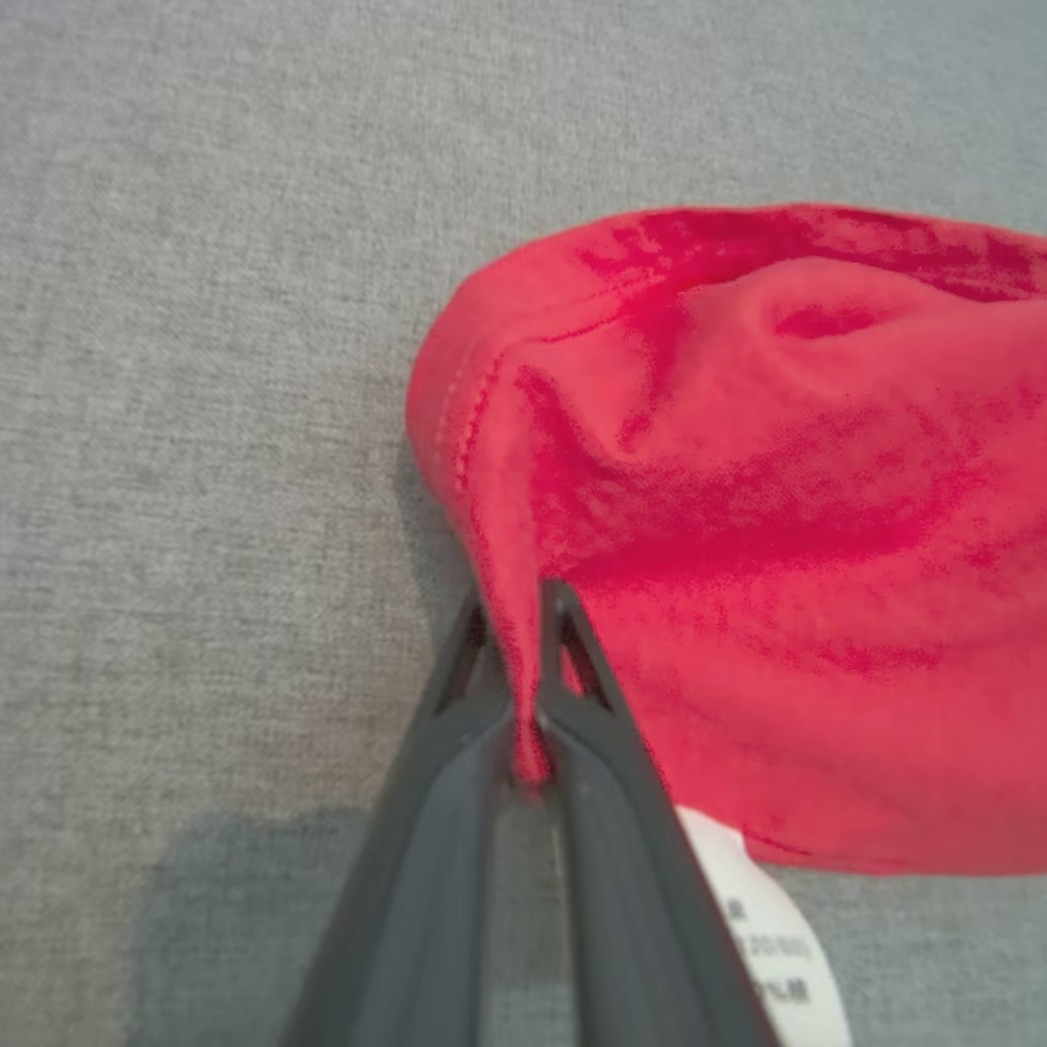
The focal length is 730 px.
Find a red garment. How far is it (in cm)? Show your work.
Pixel: (1007, 528)
Edges: (945, 221), (945, 872)
Span in pixels = 872 − 221 = 651 px
Physical span ≈ 13.4 cm
Depth = focal length × physical span / span in pixels = 730 × 13.4 / 651 = 15.0 cm
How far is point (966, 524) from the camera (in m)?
0.136
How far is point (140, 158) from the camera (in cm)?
12.6
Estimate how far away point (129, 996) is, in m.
0.089
